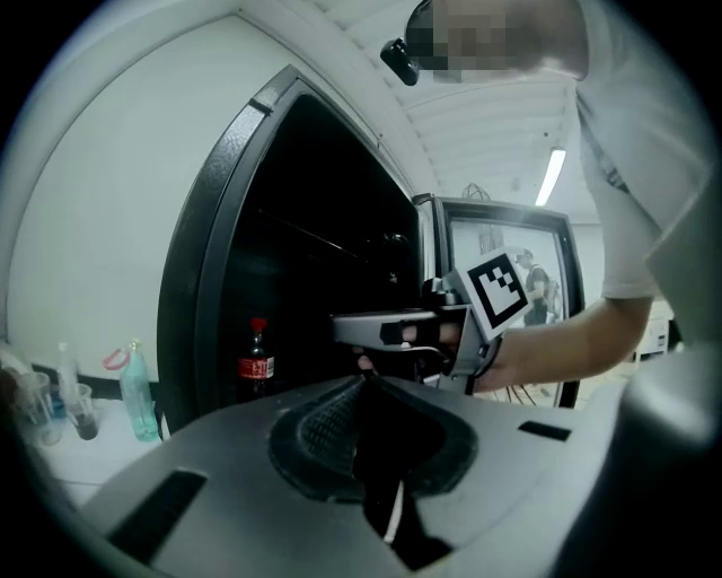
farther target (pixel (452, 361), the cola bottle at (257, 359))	the cola bottle at (257, 359)
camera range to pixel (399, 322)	13cm
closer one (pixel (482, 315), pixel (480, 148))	pixel (482, 315)
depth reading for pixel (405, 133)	151cm
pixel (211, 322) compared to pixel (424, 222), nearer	pixel (211, 322)
